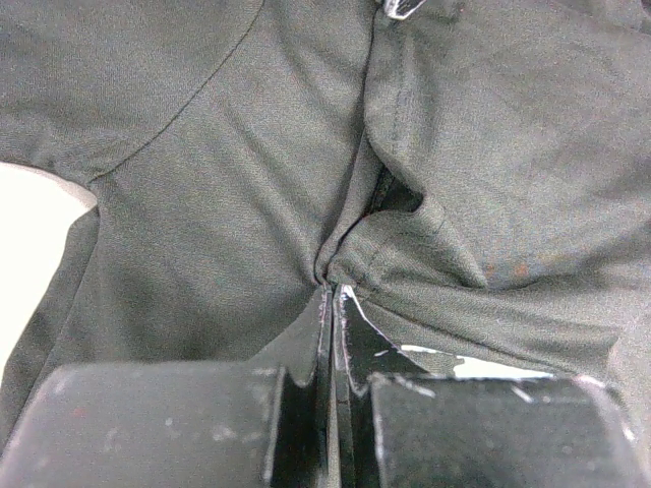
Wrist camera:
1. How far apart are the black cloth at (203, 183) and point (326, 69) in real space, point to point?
6.2 centimetres
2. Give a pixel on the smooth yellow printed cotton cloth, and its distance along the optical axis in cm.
no smooth yellow printed cotton cloth visible
